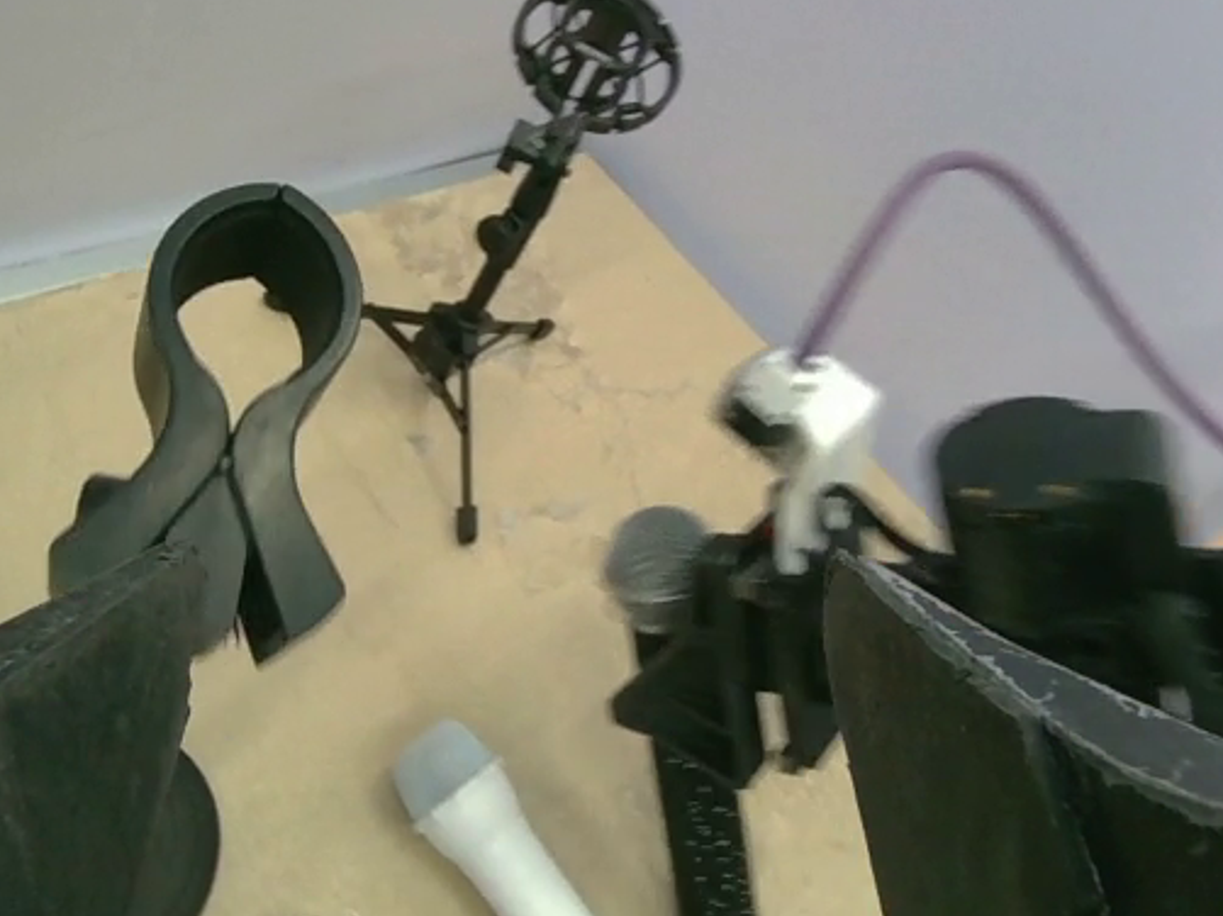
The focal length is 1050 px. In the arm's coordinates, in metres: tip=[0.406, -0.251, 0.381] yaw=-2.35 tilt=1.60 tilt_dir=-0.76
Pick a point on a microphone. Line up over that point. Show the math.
Microphone: at (459, 797)
Spot straight below the gripper: below the image
Gap right in the image ≈ 0.098 m
Gap up in the image ≈ 0.109 m
Image right, in the arm's axes = (cos(yaw), sin(yaw)) = (cos(-2.35), sin(-2.35)) = (-0.703, -0.711)
Image up, in the arm's axes = (-sin(yaw), cos(yaw)) = (0.711, -0.703)
Move = gap right * image right + gap up * image up = 0.098 * (-0.703, -0.711) + 0.109 * (0.711, -0.703) = (0.009, -0.146) m
New position = tip + move = (0.406, -0.251) + (0.009, -0.146) = (0.415, -0.397) m
Length of the move = sqrt(0.009^2 + (-0.146)^2) = 0.146 m
Lined up already (within 0.02 m)? 0.146 >= 0.02, so no
